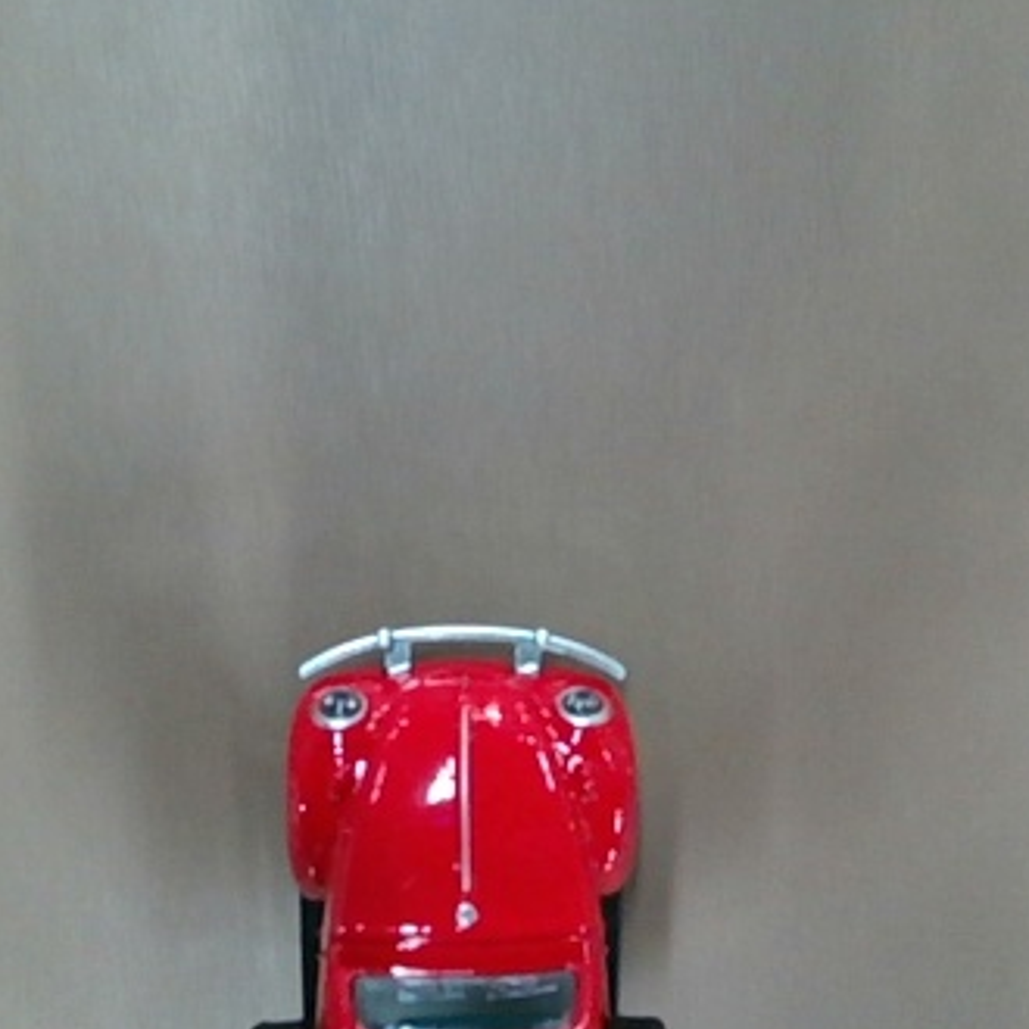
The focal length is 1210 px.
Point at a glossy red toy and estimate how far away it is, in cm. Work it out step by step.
Location: (456, 781)
Endpoints: (316, 996), (609, 996)
Span in pixels = 609 - 316 = 293 px
Real span ≈ 3.4 cm
Depth = focal length * real span / span in pixels = 1210 * 3.4 / 293 = 14.0 cm
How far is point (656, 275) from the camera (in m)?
0.166
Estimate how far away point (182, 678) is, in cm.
16.9
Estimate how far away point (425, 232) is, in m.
0.164
